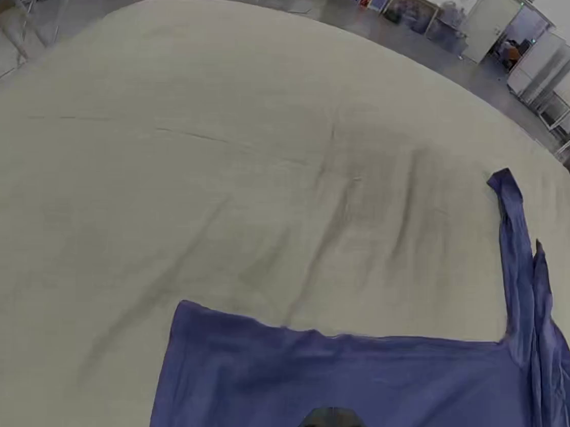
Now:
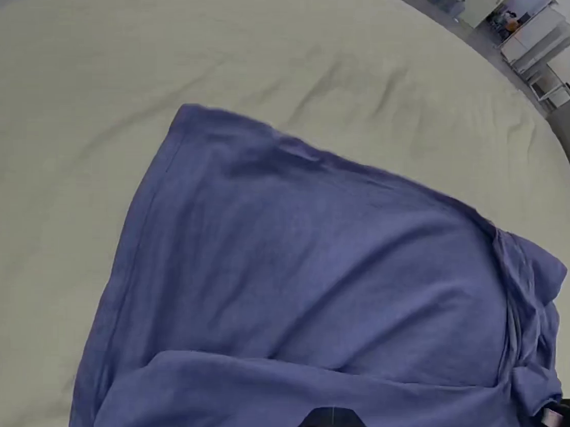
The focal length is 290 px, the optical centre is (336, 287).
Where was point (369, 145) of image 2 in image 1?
[391, 304]
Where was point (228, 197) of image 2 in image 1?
[245, 417]
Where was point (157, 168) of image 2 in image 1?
[166, 388]
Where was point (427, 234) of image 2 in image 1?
[453, 399]
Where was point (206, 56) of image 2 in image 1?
[200, 203]
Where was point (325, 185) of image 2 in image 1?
[345, 378]
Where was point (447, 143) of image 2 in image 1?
[474, 262]
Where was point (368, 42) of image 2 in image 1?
[381, 136]
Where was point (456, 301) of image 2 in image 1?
out of view
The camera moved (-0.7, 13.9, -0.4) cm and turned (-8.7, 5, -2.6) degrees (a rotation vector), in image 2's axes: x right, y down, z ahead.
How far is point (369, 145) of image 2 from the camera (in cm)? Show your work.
Same point in image 1: (391, 304)
Lens distortion: too large to triangulate
Depth ≈ 31.2 cm
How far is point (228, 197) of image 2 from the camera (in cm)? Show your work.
Same point in image 1: (245, 417)
Lens distortion: too large to triangulate
Depth ≈ 21.7 cm
